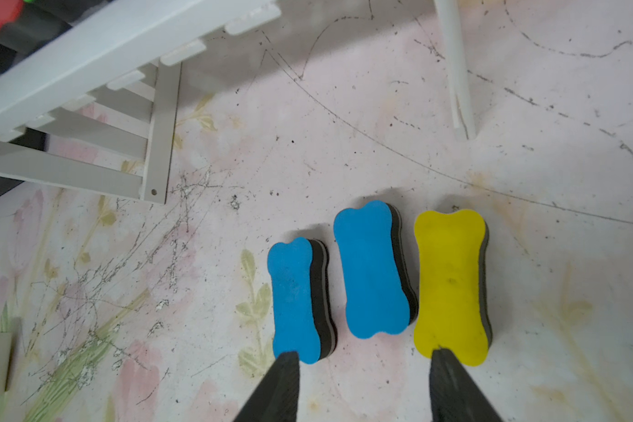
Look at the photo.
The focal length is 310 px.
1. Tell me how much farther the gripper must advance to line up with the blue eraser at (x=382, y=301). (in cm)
6.5cm
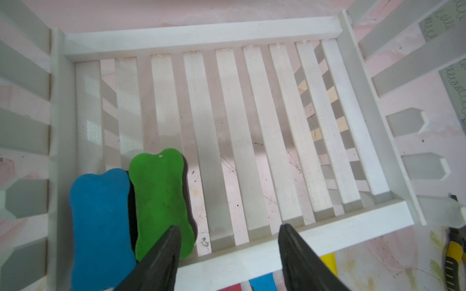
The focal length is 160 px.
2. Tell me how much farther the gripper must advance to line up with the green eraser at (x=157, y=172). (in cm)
3.3cm
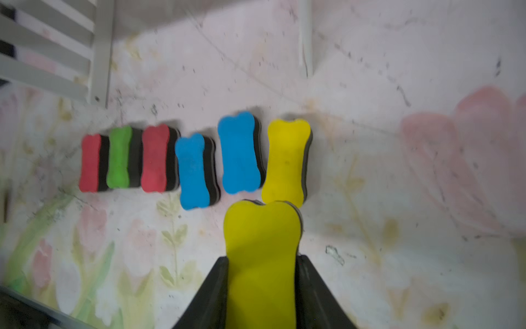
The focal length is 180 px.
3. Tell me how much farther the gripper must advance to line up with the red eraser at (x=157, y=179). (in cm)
10.8cm
